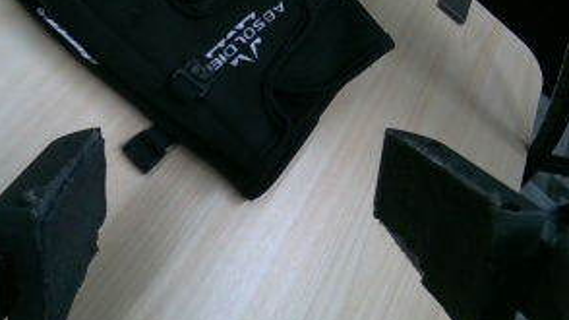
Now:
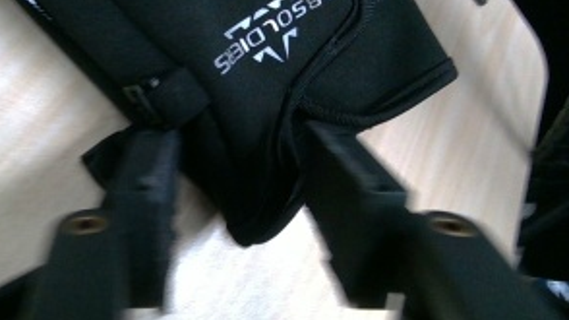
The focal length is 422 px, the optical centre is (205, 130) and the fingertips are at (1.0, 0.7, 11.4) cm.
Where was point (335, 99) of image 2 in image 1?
[301, 79]
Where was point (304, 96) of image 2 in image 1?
[276, 81]
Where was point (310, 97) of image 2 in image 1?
[281, 81]
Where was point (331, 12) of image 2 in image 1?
[285, 21]
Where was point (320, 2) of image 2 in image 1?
[274, 16]
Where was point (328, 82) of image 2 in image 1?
[293, 68]
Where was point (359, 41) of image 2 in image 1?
[312, 36]
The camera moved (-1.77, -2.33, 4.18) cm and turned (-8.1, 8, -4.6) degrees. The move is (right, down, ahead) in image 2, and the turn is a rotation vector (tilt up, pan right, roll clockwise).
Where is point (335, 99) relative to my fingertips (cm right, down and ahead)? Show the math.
Match in image 1: (301, 79)
Lens distortion: small
With the camera's turn undone = (301, 79) rotated by (8.1, -8, 4.6) degrees = (248, 24)
Shift in x = 248 - 335 = -87 px
Pixels from centre = 248 - 205 = 43 px
Depth = (focal length × move right - pixels from centre × move ahead) / shift = (422 × (-1.77) - 43 × 4.18) / (-87) = (-746.94 - 179.74) / (-87) = -926.68 / (-87) = 10.7 cm
Right of the camera = (x - centre x) × depth / focal length = (335 - 205) × 10.7 / 422 = 3.3 cm
Down from the camera = (y - centre y) × depth / focal length = (99 - 130) × 10.7 / 422 = -0.8 cm
Offset = (right, down, depth) - fingertips = (3.3, -0.8, 10.7) - (1.0, 0.7, 11.4) = (2.3, -1.5, -0.7) cm
Would the fingertips close on that exact spot? maybe
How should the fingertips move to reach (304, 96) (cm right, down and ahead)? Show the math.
Match in image 1: (276, 81)
Lens distortion: small
With the camera's turn undone = (276, 81) rotated by (8.1, -8, 4.6) degrees = (224, 24)
Shift in x = 224 - 304 = -80 px
Pixels from centre = 224 - 205 = 19 px
Depth = (focal length × move right - pixels from centre × move ahead) / shift = (422 × (-1.77) - 19 × 4.18) / (-80) = (-746.94 - 79.42) / (-80) = -826.36 / (-80) = 10.3 cm
Right of the camera = (x - centre x) × depth / focal length = (304 - 205) × 10.3 / 422 = 2.4 cm
Down from the camera = (y - centre y) × depth / focal length = (96 - 130) × 10.3 / 422 = -0.8 cm
Offset = (right, down, depth) - fingertips = (2.4, -0.8, 10.3) - (1.0, 0.7, 11.4) = (1.4, -1.5, -1.1) cm
Would the fingertips close on that exact spot? no
